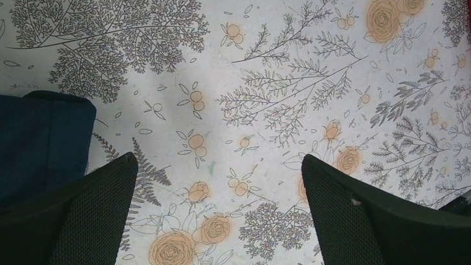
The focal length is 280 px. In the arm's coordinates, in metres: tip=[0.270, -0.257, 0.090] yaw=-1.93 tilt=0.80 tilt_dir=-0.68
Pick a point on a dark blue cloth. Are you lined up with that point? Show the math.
Dark blue cloth: at (18, 138)
Where the gripper would land if lowered vertically: (189, 133)
Gap right in the picture ≈ -0.112 m
Gap up in the picture ≈ 0.006 m
Picture right, in the arm's axes = (cos(yaw), sin(yaw)) = (cos(-1.93), sin(-1.93)) = (-0.352, -0.936)
Picture up, in the arm's axes = (-sin(yaw), cos(yaw)) = (0.936, -0.352)
Move = gap right * picture right + gap up * picture up = -0.112 * (-0.352, -0.936) + 0.006 * (0.936, -0.352) = (0.045, 0.103) m
Target = tip + move = (0.270, -0.257) + (0.045, 0.103) = (0.315, -0.154) m
Distance to move = sqrt(0.045^2 + 0.103^2) = 0.112 m
Lined up (within 0.02 m)? 0.112 >= 0.02, so no
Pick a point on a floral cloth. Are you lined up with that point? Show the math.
Floral cloth: at (246, 66)
Where the gripper would land if lowered vertically: (189, 133)
Gap right in the picture ≈ 0.049 m
Gap up in the picture ≈ 0.055 m
Picture right, in the arm's axes = (cos(yaw), sin(yaw)) = (cos(-1.93), sin(-1.93)) = (-0.352, -0.936)
Picture up, in the arm's axes = (-sin(yaw), cos(yaw)) = (0.936, -0.352)
Move = gap right * picture right + gap up * picture up = 0.049 * (-0.352, -0.936) + 0.055 * (0.936, -0.352) = (0.034, -0.065) m
Target = tip + move = (0.270, -0.257) + (0.034, -0.065) = (0.304, -0.322) m
Distance to move = sqrt(0.034^2 + (-0.065)^2) = 0.073 m
Lined up (within 0.02 m)? 0.073 >= 0.02, so no
